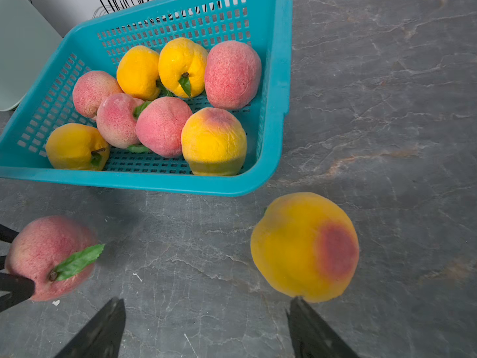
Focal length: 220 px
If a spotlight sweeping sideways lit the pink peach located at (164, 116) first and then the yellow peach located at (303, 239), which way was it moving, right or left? right
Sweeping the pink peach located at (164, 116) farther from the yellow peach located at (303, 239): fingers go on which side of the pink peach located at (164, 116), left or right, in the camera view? right
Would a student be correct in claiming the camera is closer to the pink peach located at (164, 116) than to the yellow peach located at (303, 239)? no
